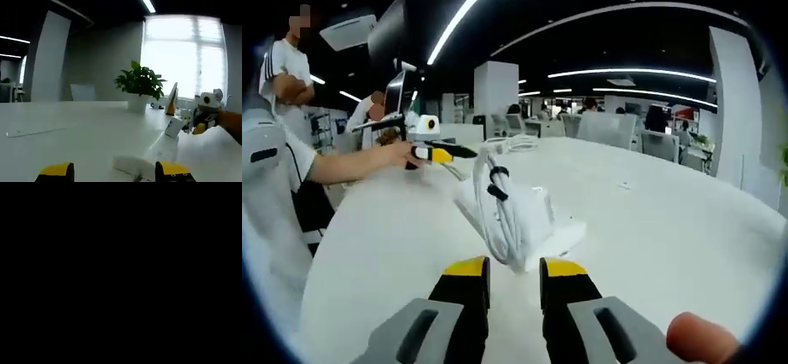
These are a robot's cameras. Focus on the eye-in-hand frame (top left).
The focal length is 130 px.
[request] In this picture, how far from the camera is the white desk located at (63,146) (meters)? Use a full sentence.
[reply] The range from the camera to the white desk located at (63,146) is 0.242 m.
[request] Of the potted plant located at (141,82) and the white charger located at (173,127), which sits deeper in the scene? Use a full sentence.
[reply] For the potted plant located at (141,82) versus the white charger located at (173,127), the deeper object is the potted plant.
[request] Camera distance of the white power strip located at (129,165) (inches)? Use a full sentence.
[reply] The distance from the camera to the white power strip located at (129,165) is 6.9 in.
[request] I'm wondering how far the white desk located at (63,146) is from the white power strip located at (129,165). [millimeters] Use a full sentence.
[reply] distance from the white power strip located at (129,165) to the white desk located at (63,146) is roughly 154 mm
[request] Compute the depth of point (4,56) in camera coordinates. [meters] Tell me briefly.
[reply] Along the camera's viewing axis, point (4,56) is 3.612 m out.
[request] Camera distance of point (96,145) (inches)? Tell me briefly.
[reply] The distance from the camera to point (96,145) is 11.1 in.
